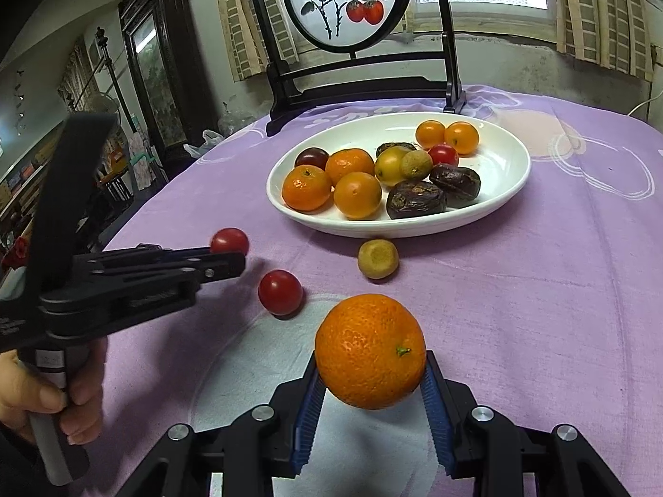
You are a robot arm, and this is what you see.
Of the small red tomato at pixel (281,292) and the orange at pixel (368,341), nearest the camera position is the orange.
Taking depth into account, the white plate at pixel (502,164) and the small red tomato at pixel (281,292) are nine inches apart.
